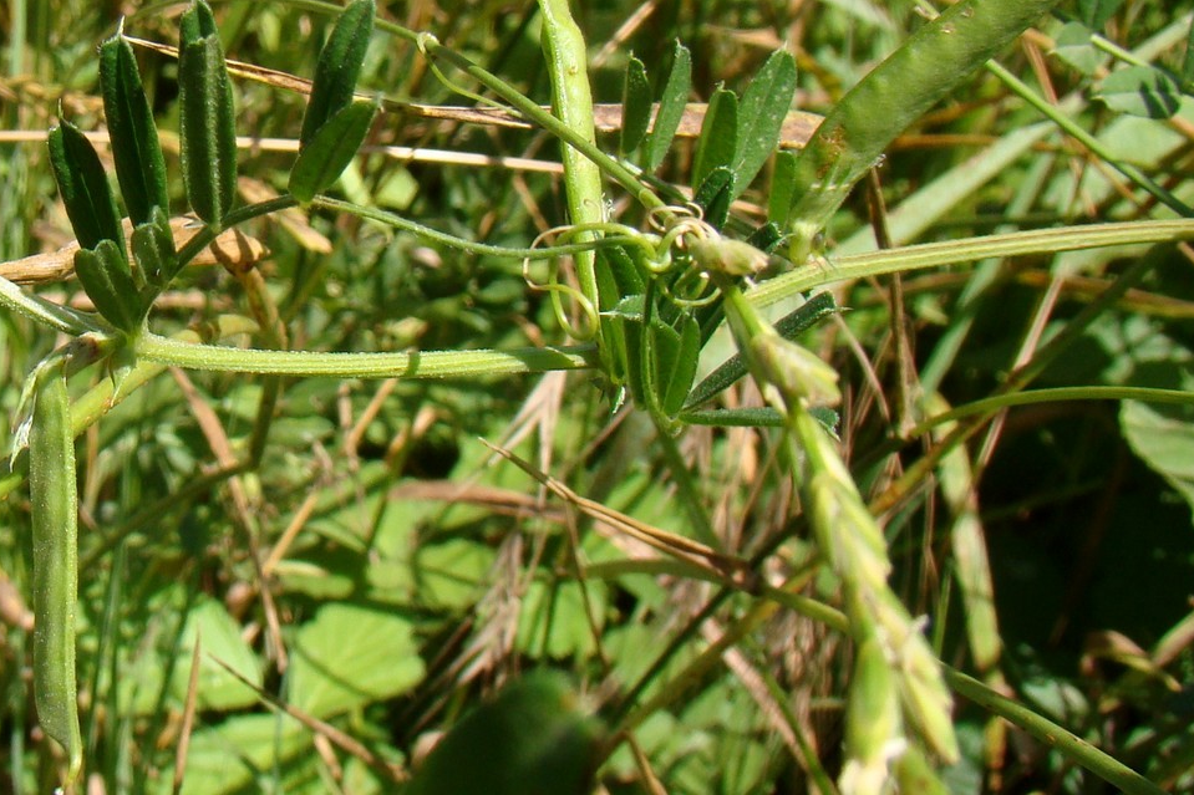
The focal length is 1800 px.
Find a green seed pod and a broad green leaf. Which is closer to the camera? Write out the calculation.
Green seed pod: at (961, 42), depth ~ 17.0 cm
Broad green leaf: at (351, 660), depth ~ 26.6 cm
Comparison: 17.0 < 26.6
Closer to the camera: green seed pod
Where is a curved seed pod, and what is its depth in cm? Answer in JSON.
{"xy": [557, 46], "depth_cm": 19.1}
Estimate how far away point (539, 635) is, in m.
0.261
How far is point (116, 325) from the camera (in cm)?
16.5
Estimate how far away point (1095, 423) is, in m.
0.279
